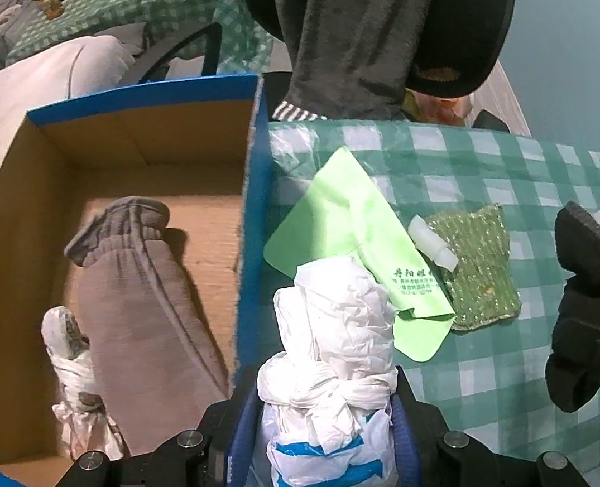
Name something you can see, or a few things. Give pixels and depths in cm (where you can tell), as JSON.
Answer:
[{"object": "green sparkly sponge cloth", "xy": [479, 266], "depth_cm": 26.6}, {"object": "blue cardboard box", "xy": [250, 222]}, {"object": "light green cloth", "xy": [345, 222], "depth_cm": 29.3}]

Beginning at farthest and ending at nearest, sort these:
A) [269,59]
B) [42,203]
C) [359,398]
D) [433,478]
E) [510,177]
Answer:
[269,59] → [510,177] → [42,203] → [359,398] → [433,478]

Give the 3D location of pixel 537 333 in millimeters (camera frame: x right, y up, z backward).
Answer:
(223, -79, -256)

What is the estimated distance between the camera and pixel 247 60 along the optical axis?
1.320 metres

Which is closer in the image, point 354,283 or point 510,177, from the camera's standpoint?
point 354,283

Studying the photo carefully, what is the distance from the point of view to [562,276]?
0.904 ft

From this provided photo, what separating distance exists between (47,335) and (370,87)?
1.957ft

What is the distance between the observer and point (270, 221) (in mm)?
295

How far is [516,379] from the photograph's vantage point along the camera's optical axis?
0.797 ft

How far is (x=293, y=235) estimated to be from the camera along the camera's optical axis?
290 mm

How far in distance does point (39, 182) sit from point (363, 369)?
0.330 meters

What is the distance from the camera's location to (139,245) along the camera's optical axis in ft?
0.777

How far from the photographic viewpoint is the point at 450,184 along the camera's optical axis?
308mm

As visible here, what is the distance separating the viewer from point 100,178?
12.38 inches

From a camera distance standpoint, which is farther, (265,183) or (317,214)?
(317,214)

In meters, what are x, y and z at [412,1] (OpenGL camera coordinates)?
(0.166, 0.391, -0.422)

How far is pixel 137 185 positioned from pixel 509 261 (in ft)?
1.205

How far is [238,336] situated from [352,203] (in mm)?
177
